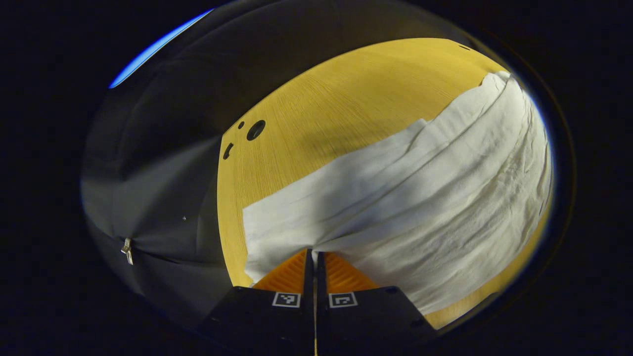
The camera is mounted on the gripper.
depth of the spot at pixel column 357, row 172 (cm) = 15.1
the spot at pixel column 386, row 157 distance from lens (cm) = 14.1
the spot at pixel column 425, row 161 distance from lens (cm) = 11.7
est. distance the spot at pixel column 251, row 196 to the spot at pixel column 425, row 161 (cm) = 23.7
the spot at pixel column 323, row 189 camera depth (cm) = 16.4
the spot at pixel column 323, row 189 / the spot at pixel column 357, row 172 distance (cm) = 4.0
camera-to-spot at pixel column 247, row 70 distance (cm) = 27.0
